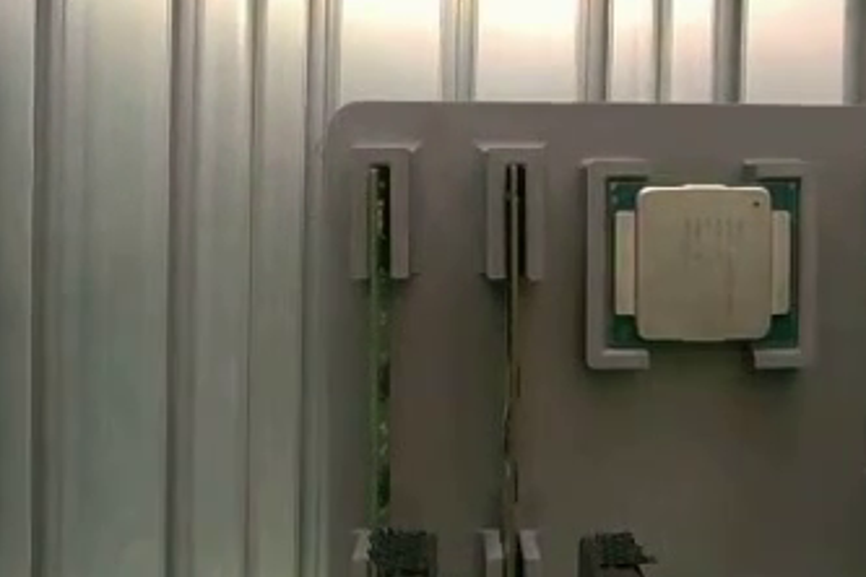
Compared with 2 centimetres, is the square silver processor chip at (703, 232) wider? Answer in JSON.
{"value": true}
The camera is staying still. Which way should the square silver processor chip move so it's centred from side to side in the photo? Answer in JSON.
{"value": "left"}
